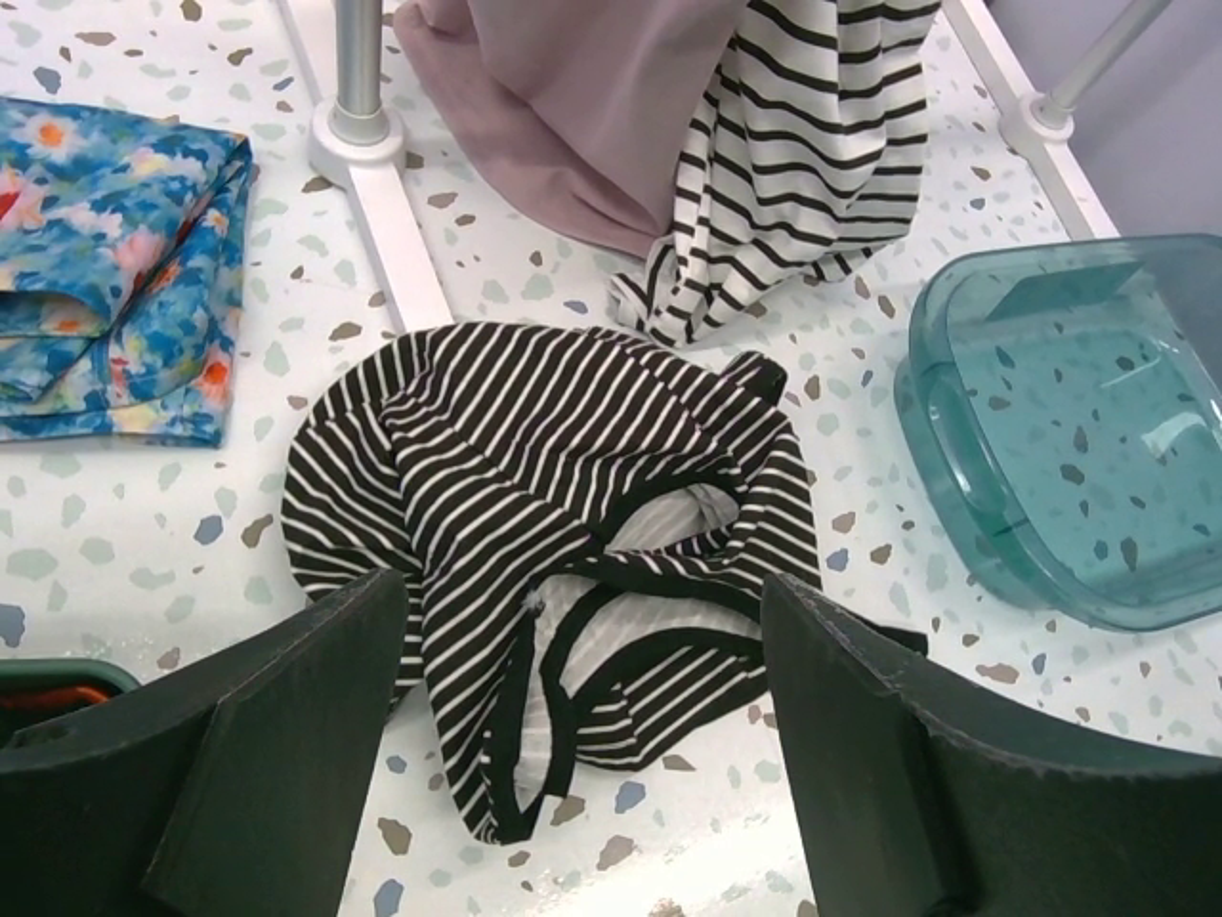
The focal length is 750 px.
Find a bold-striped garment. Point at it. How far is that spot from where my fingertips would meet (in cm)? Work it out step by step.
Where the fingertips would meet: pixel (581, 587), depth ≈ 14.8 cm
Bold-striped garment: pixel (583, 497), depth ≈ 35.7 cm
Forward = object depth - fingertip depth = 35.7 - 14.8 = 20.9 cm
Right of the fingertips ≈ -1.1 cm
Down from the fingertips ≈ -0.9 cm
Total distance = √(forward² + right² + down²) = √(20.9² + (-1.1)² + (-0.9)²) = 20.9 cm
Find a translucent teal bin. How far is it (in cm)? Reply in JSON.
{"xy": [1058, 400], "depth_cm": 56.8}
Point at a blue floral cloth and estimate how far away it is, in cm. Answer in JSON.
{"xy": [121, 205], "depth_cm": 36.7}
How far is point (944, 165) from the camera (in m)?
0.641
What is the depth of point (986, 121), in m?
0.683
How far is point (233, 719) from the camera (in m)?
0.082
